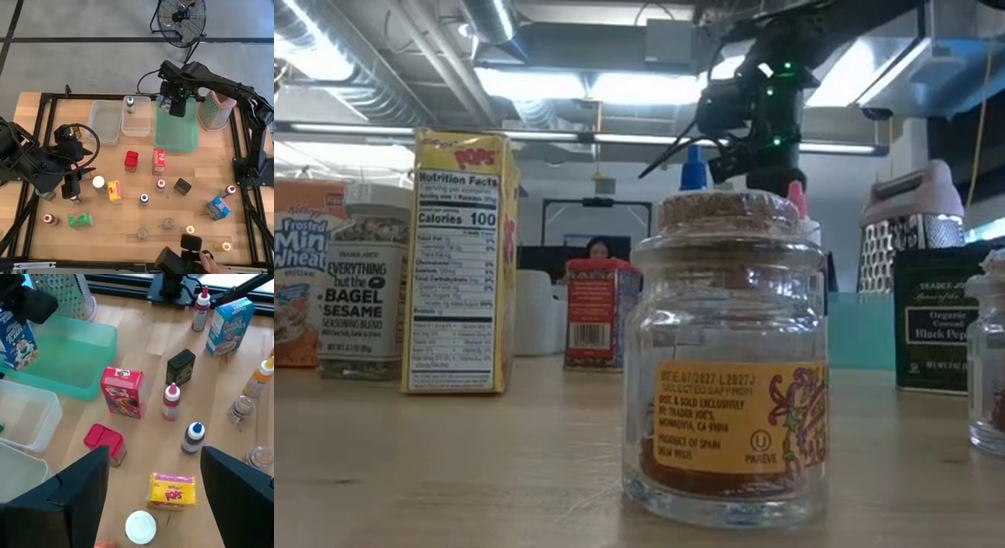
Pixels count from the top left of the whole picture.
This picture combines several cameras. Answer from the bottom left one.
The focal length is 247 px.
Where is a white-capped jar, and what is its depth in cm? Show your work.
Location: (140, 525)
Opposite edges: (125, 527), (156, 527)
Apparent size = 156 - 125 = 31 px
Physical size ≈ 4.5 cm
Distance from the camera = focal length * physical size / apparent size = 247 * 4.5 / 31 = 35.9 cm
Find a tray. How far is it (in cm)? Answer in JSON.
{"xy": [69, 358], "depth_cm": 64.4}
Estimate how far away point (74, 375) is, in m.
0.617
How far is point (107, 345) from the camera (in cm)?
64.7
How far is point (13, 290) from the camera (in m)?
0.421
